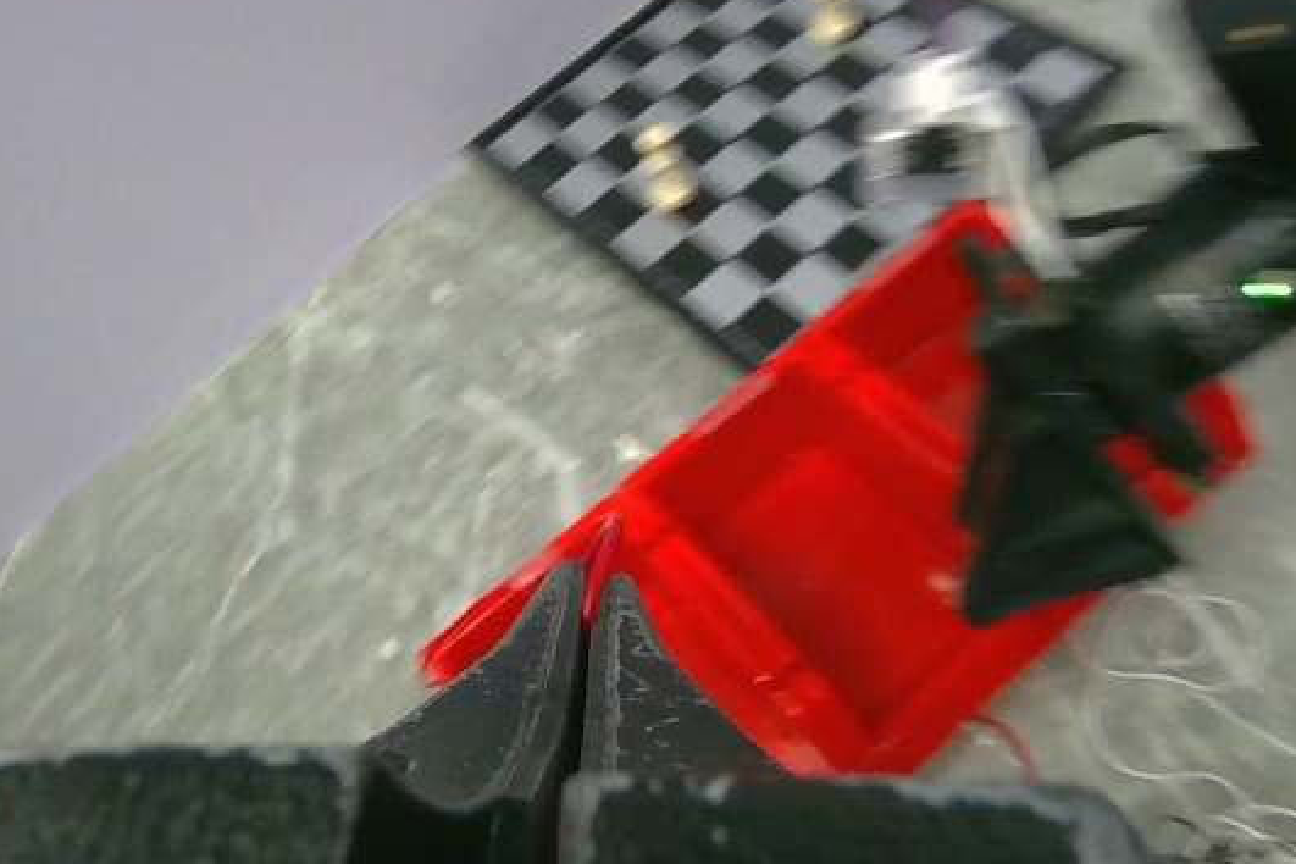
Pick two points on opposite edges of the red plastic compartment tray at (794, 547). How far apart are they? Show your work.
Physical span ≈ 18.0 cm
Opposite edges: (692, 427), (948, 735)
Span in pixels = √((948 - 692)² + (735 - 427)²) = 400 px
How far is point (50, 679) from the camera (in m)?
0.583
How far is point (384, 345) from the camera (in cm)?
64.5
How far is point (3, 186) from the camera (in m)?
0.526
